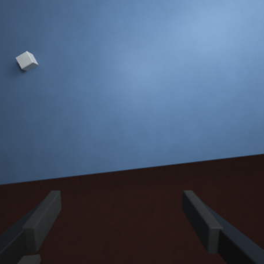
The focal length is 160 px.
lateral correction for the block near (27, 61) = left
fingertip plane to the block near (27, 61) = 23.4 centimeters
